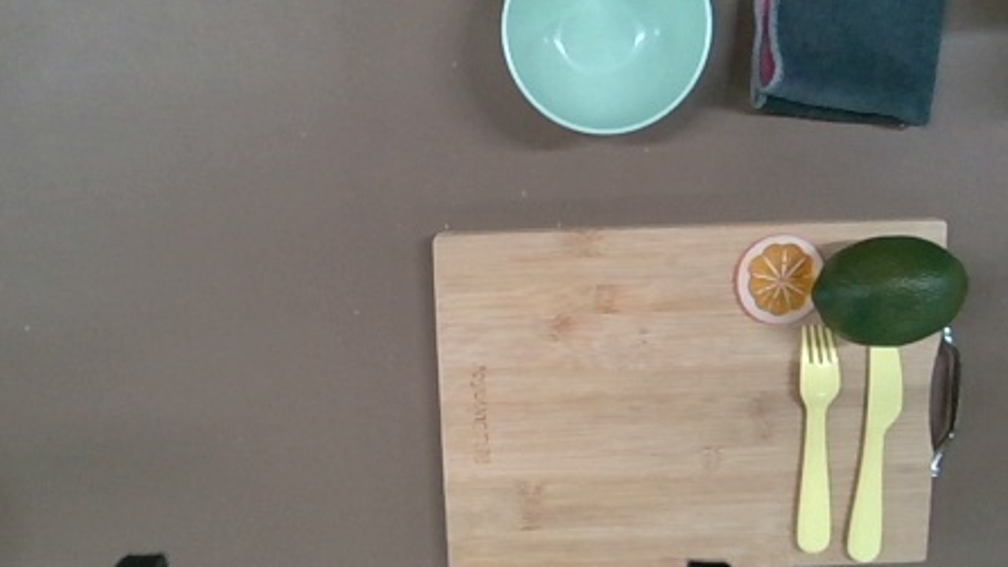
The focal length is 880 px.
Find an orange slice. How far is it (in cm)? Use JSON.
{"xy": [783, 265], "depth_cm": 55.7}
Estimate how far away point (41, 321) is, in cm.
59.0
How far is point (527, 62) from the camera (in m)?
0.531
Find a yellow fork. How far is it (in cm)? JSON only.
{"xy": [817, 344], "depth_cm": 56.4}
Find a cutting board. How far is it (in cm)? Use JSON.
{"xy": [627, 419], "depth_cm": 58.2}
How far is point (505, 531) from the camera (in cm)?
59.8
